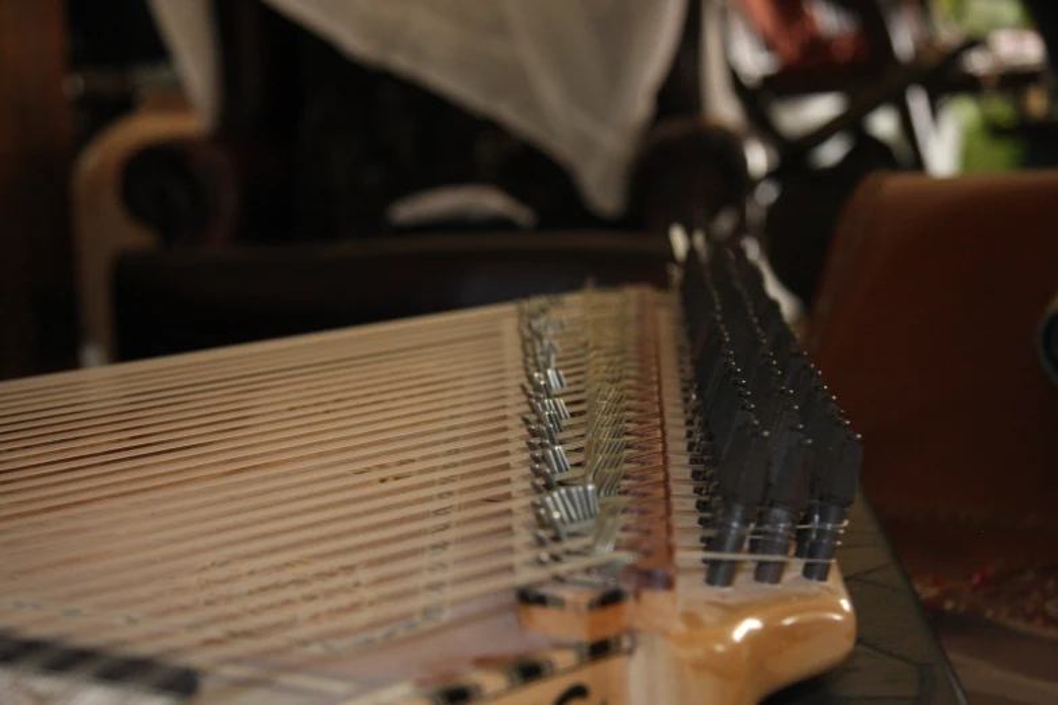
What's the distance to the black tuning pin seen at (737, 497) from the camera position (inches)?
Its depth is about 20.2 in.

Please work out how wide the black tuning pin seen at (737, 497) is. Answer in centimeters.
About 1.3 cm across.

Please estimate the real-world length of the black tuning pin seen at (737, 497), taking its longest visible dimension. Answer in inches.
Somewhere around 2.0 in.

